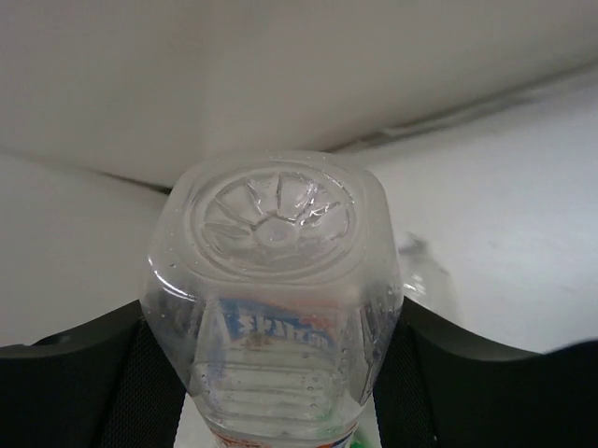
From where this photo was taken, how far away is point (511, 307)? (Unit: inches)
About 17.7 inches.
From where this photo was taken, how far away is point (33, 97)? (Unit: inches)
About 23.7 inches.
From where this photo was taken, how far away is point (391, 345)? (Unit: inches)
About 3.7 inches.
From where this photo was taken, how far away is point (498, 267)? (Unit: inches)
About 18.5 inches.
